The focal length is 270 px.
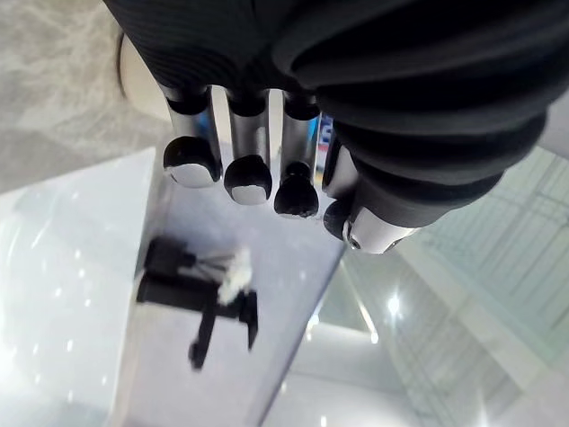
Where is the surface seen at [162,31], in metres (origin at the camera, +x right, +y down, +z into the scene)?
(-0.030, -0.045, 0.070)

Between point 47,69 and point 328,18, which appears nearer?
point 328,18

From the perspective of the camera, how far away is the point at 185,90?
92mm

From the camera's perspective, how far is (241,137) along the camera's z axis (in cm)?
11.8

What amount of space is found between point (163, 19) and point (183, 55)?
0.036ft

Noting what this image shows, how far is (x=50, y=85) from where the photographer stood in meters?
0.239

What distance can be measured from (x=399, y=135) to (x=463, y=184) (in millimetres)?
21

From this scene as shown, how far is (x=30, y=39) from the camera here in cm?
20.4

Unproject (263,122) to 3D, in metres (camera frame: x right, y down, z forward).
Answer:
(-0.009, -0.038, 0.117)

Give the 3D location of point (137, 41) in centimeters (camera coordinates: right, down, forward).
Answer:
(-3.9, -4.6, 7.5)

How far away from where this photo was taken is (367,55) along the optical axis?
0.166ft

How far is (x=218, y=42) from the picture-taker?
0.071m

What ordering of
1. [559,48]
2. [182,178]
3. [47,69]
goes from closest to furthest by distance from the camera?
[559,48] → [182,178] → [47,69]

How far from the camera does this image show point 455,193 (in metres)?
0.066

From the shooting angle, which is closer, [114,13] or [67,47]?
[114,13]

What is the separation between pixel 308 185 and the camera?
12.7 centimetres

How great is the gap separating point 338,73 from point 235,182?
0.072 metres

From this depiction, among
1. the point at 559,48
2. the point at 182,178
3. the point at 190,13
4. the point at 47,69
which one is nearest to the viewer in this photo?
the point at 559,48

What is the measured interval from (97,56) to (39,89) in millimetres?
66

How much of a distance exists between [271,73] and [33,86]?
0.833 ft

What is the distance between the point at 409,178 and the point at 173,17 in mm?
67

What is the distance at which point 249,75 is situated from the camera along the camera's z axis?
8.1 centimetres

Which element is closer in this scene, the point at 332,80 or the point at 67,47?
the point at 332,80
